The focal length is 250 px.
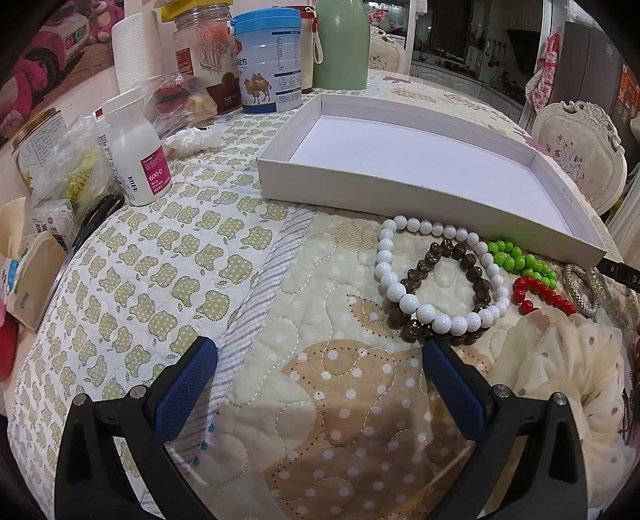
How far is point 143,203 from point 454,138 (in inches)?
14.66

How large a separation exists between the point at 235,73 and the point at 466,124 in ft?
1.20

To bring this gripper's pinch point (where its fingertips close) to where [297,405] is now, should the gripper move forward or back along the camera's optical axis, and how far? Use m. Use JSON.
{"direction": "back", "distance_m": 0.035}

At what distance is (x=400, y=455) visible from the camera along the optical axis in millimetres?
80

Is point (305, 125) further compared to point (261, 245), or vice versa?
point (305, 125)

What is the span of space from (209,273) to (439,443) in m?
0.15

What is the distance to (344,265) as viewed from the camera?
0.14 m

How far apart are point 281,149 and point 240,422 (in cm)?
19.6

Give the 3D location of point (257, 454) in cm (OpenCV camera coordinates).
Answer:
(-2.7, 8.0, 8.1)

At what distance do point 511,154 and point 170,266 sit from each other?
0.42 metres

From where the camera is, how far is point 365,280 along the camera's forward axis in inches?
5.32

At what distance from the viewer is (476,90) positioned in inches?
80.06

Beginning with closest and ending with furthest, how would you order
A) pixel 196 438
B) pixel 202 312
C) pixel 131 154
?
pixel 196 438
pixel 202 312
pixel 131 154

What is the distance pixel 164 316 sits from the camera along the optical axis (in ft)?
0.39

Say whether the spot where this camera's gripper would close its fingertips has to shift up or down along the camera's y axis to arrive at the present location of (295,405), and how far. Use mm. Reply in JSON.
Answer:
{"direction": "down", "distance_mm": 25}

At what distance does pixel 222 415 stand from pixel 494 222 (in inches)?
7.76

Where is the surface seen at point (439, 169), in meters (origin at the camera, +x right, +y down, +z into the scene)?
(0.117, -0.098, 0.209)

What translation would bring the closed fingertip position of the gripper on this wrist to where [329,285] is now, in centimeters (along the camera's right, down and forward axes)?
(0.5, -2.5, 0.3)

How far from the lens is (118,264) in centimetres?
13.7

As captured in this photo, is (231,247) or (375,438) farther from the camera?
(231,247)

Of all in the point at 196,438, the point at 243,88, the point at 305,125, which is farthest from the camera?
the point at 243,88

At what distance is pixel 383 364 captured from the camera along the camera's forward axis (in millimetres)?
107

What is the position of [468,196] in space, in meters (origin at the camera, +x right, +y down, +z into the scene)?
(0.133, -0.065, 0.185)

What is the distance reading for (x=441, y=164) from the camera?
0.21 meters

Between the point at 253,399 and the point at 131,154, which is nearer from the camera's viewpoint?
the point at 253,399

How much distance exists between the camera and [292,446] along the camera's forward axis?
8.4cm

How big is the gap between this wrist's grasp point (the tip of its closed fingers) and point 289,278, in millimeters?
34
